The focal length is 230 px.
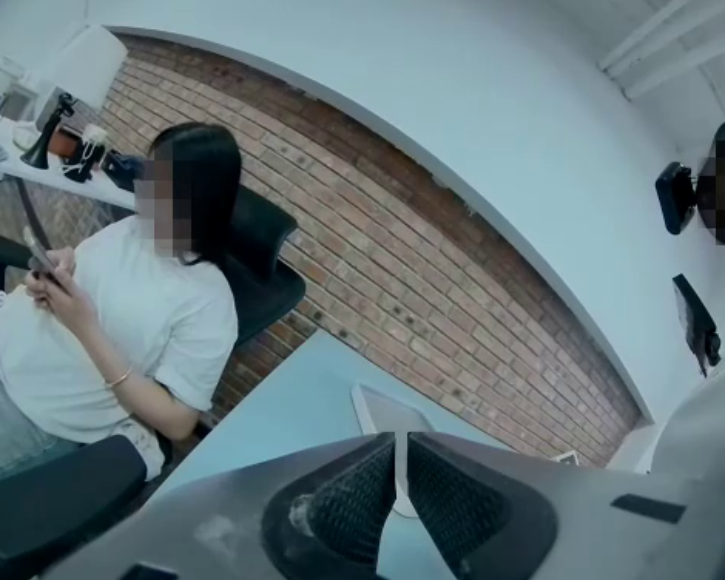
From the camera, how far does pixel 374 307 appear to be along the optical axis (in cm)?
82.8

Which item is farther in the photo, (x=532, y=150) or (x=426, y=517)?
(x=532, y=150)

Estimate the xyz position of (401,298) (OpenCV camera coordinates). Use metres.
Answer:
(0.140, 0.029, 0.826)

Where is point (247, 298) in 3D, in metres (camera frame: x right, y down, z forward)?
(-0.279, 0.016, 0.551)

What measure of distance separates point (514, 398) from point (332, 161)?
1227 millimetres

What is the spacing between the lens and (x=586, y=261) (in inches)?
26.59

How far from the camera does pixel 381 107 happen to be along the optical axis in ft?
2.23

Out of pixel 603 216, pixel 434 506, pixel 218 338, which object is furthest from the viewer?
pixel 603 216

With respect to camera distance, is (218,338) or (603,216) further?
(603,216)

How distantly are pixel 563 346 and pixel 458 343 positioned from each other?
555 millimetres

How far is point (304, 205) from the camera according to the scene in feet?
2.71

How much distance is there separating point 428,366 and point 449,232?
1.686 ft

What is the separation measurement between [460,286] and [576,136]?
0.84 m

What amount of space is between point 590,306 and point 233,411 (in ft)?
3.79

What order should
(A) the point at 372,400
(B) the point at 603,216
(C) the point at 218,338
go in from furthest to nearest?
(B) the point at 603,216 → (A) the point at 372,400 → (C) the point at 218,338

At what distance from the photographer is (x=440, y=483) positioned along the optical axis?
6.8cm

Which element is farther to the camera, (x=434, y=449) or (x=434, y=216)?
(x=434, y=216)

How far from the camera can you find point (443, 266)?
2.698ft

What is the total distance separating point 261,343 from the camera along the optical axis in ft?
2.74

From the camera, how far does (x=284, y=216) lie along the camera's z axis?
60.4 cm

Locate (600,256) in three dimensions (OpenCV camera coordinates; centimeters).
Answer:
(95.9, -17.4, 67.3)

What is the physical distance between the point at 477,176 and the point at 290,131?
0.70 metres

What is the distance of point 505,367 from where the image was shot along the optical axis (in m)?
0.82
